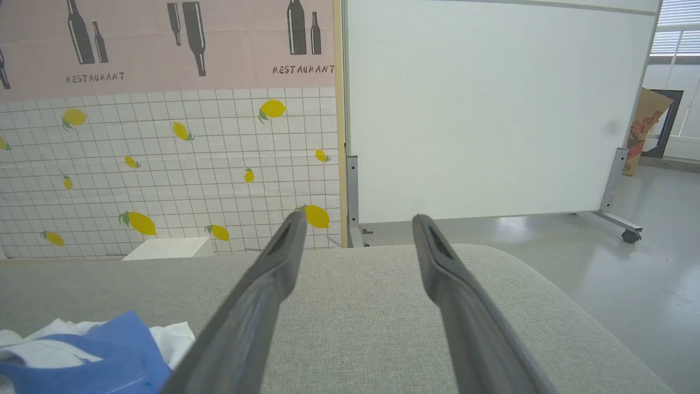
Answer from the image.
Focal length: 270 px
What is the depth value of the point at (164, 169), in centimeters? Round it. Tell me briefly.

Somewhere near 83 centimeters.

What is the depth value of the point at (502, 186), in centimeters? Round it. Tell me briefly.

Somewhere near 111 centimeters.

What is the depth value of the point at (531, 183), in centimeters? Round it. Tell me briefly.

Somewhere near 111 centimeters.

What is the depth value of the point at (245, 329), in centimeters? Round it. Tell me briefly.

Somewhere near 6 centimeters.

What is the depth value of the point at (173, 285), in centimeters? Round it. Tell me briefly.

Somewhere near 34 centimeters.

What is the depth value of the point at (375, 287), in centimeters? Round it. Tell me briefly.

Somewhere near 34 centimeters.

